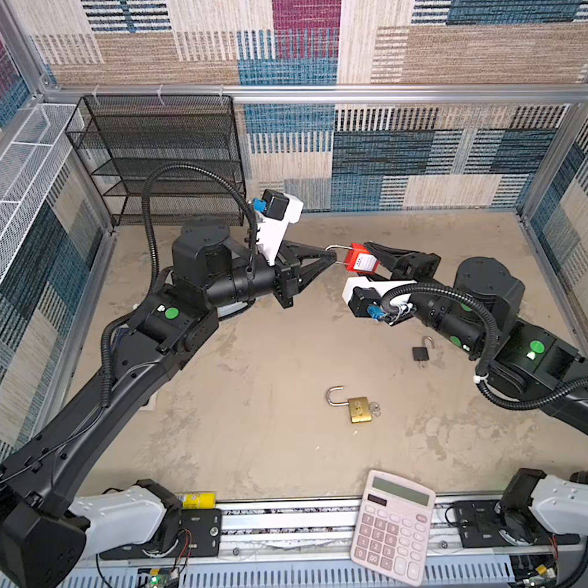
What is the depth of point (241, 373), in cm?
93.3
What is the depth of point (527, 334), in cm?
50.7
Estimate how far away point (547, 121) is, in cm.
107.6
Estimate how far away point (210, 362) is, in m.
0.95
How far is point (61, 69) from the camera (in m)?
0.93
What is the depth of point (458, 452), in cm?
83.0
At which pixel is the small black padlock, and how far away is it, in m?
(416, 355), 0.955 m
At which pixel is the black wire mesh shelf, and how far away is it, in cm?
(122, 137), 106.2 cm
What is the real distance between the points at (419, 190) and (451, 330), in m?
0.77
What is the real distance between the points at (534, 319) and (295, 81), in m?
0.77
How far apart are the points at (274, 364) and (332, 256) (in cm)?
40.3
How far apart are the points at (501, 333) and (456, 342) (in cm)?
6.7
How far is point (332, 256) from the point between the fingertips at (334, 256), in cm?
0.7
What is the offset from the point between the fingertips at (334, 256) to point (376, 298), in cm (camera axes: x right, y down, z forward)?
5.6, 5.7, -3.4
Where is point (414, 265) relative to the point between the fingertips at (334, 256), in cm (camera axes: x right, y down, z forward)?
9.6, 1.1, -8.1
